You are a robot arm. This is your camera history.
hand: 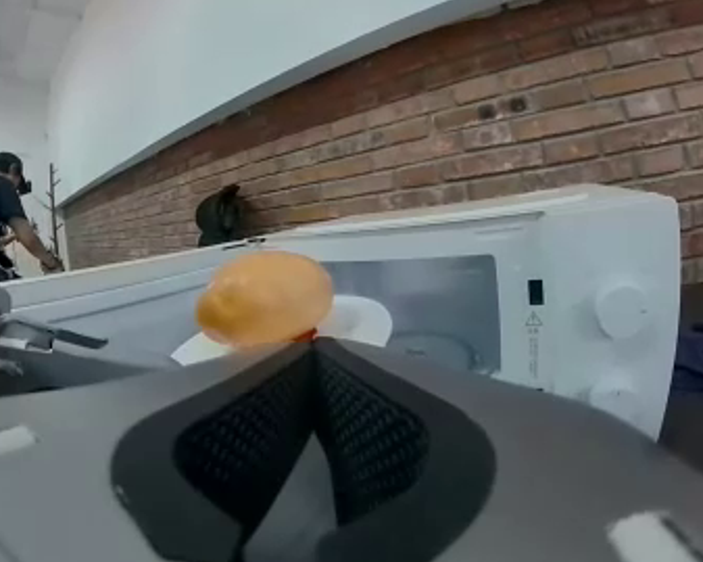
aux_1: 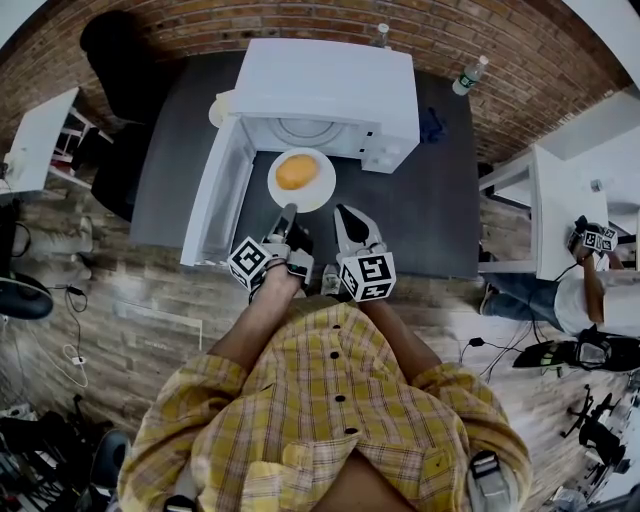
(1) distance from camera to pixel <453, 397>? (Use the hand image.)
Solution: 79 millimetres
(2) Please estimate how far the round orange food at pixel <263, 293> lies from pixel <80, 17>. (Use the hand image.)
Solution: 3716 millimetres
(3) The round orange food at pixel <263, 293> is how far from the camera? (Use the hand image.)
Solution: 196 millimetres
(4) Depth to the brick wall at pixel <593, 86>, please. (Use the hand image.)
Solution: 494 millimetres
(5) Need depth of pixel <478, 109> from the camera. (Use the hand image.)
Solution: 629 millimetres
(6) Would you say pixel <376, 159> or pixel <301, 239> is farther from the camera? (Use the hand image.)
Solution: pixel <376, 159>
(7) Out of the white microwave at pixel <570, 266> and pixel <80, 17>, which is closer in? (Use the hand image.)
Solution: the white microwave at pixel <570, 266>
